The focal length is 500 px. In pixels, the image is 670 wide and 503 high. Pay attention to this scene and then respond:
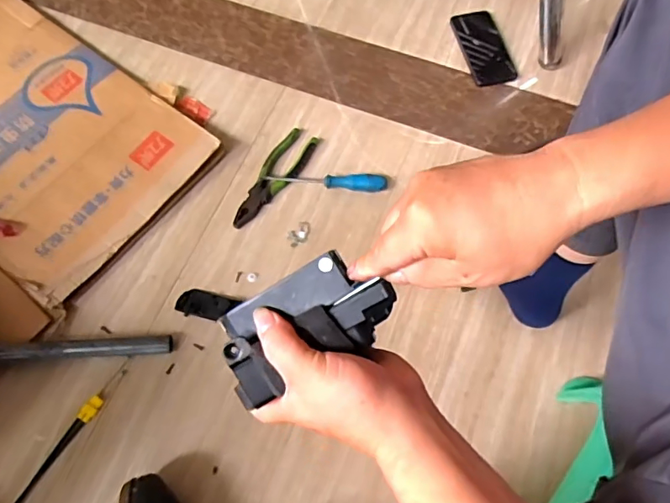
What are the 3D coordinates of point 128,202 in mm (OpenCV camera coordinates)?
(-321, -76, 772)

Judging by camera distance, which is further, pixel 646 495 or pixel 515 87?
pixel 515 87

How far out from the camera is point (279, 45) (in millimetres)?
928

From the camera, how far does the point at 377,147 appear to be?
84.6 cm

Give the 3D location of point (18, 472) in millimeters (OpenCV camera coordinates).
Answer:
(-419, 292, 657)

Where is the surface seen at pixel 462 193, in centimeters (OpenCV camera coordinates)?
(6.8, -3.1, 26.7)

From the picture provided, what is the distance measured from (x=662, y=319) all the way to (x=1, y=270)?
2.737 feet

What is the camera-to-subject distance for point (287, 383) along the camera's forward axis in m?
0.32

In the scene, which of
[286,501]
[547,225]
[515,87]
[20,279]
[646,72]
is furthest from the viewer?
[515,87]

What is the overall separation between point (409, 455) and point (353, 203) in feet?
1.78

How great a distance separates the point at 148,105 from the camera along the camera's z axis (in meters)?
0.84

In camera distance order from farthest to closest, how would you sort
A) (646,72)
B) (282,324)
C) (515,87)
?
(515,87) → (646,72) → (282,324)

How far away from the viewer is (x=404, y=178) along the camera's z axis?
0.82 meters

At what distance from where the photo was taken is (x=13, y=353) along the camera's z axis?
26.60 inches

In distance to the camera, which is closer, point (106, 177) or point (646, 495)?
point (646, 495)

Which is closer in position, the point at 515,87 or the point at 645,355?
the point at 645,355

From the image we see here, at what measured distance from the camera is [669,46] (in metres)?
0.35

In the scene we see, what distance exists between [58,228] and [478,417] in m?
0.68

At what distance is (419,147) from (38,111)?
2.129ft

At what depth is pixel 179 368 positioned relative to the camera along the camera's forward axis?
2.302ft

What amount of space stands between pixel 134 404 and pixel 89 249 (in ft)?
0.80

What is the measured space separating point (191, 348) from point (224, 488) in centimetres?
19.1

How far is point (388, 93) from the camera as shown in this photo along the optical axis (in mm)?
888
